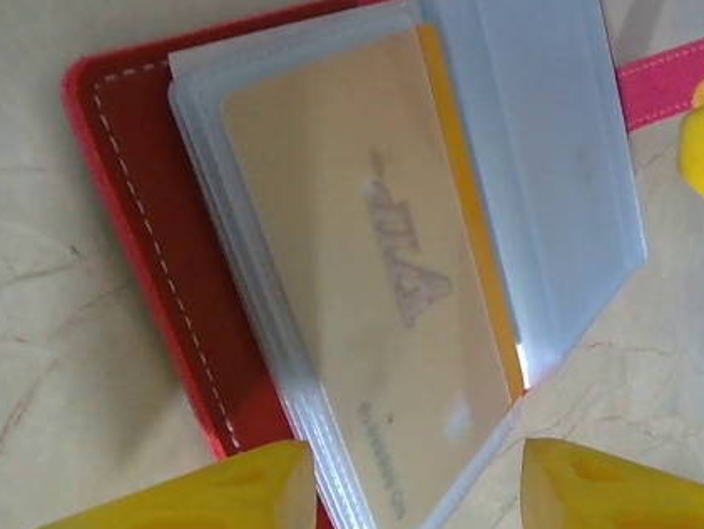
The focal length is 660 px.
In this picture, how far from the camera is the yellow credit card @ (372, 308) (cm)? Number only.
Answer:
11.3
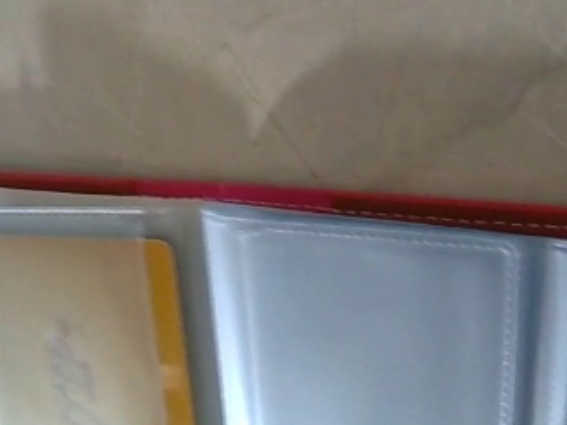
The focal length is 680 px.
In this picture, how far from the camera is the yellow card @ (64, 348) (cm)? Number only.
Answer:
15.4
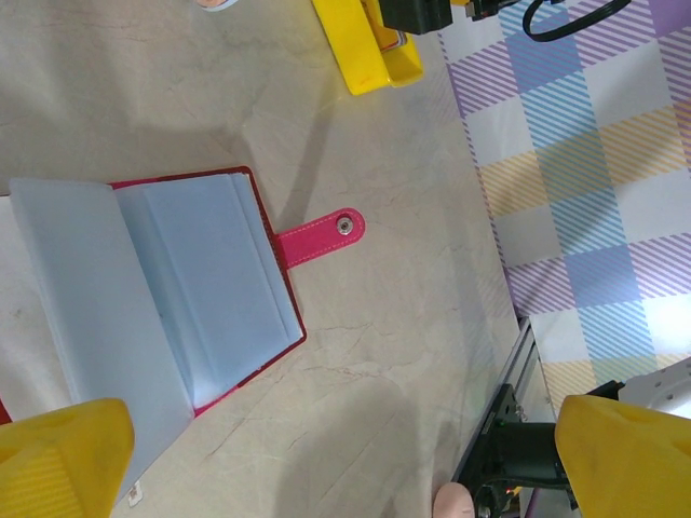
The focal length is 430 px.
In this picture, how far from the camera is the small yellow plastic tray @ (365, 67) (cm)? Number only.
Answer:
33.5
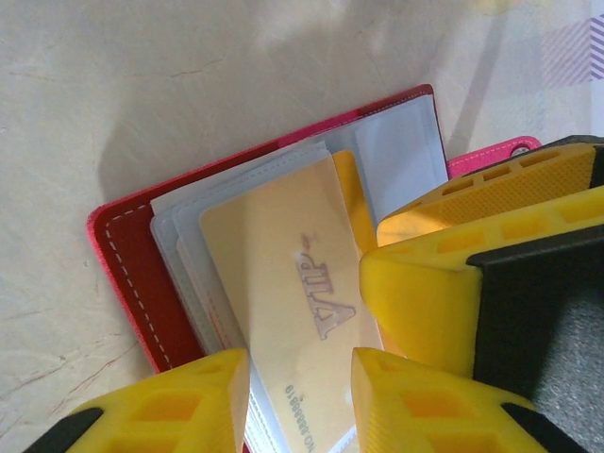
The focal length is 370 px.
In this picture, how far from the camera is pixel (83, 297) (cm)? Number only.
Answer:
7.9
